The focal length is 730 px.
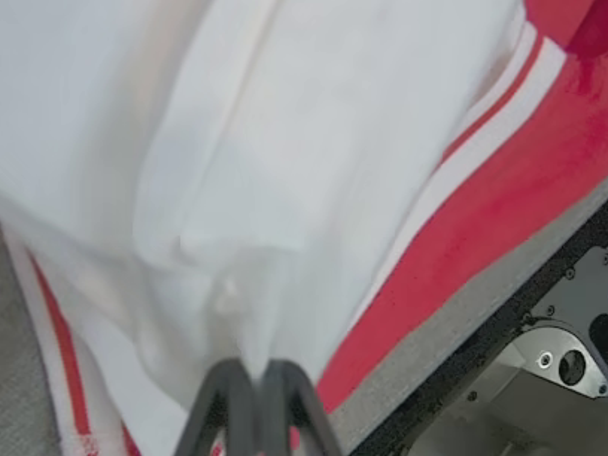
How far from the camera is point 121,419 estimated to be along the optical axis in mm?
175

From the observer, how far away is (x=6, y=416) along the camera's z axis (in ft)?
0.578

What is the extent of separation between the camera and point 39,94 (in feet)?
0.418

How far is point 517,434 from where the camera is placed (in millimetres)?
461

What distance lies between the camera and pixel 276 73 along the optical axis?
131mm

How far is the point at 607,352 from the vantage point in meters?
0.539

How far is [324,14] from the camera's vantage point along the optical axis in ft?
0.445

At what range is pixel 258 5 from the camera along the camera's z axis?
13.0 centimetres
